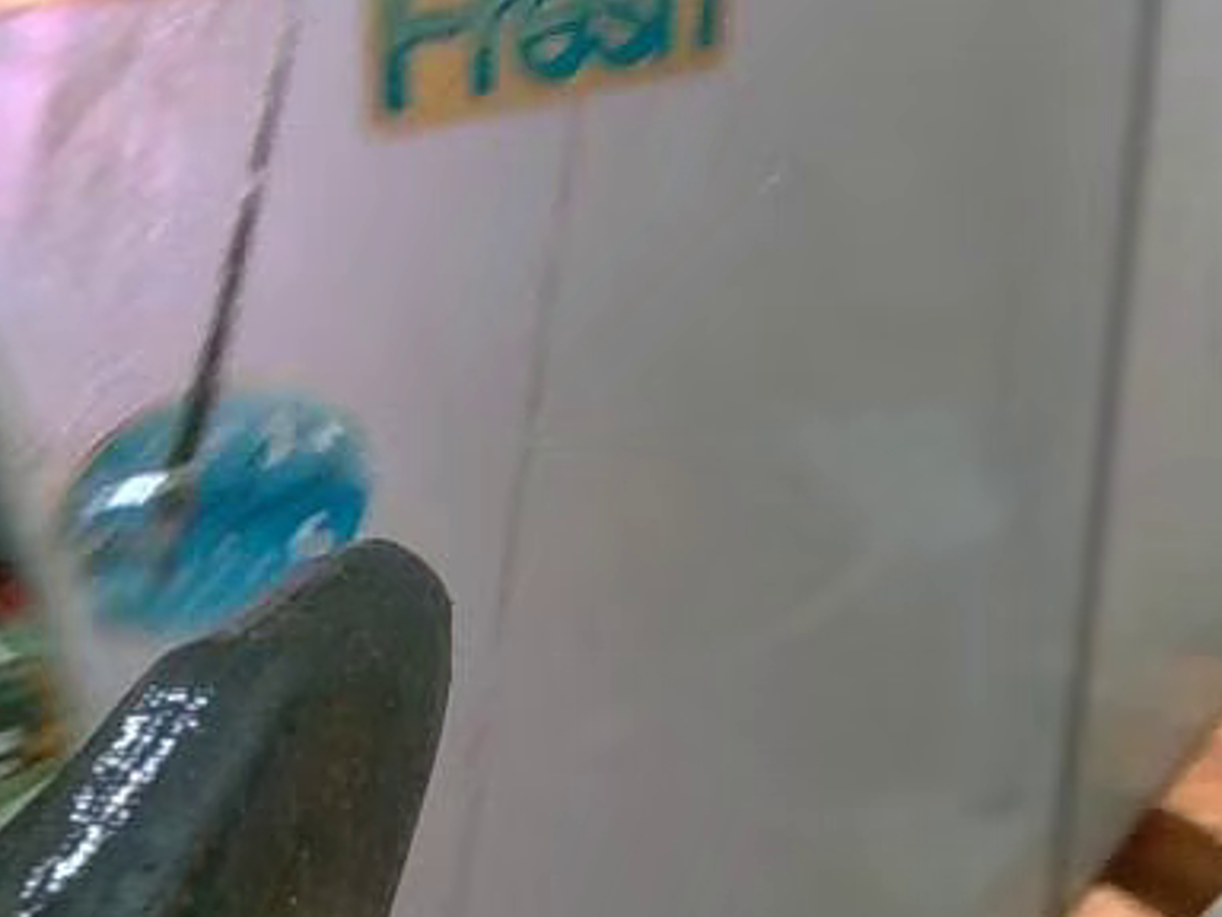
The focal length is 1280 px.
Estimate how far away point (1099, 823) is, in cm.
87.8
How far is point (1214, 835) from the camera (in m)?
0.92
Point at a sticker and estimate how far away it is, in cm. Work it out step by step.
Position in the image: (176, 552)
Edge pixels: (82, 555), (363, 453)
Span in the image = √((363 − 82)² + (555 − 453)²) = 299 px
Physical span ≈ 7.6 cm
Distance = focal length × physical span / span in the image = 1280 × 7.6 / 299 = 32.5 cm
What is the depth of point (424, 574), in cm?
10.0
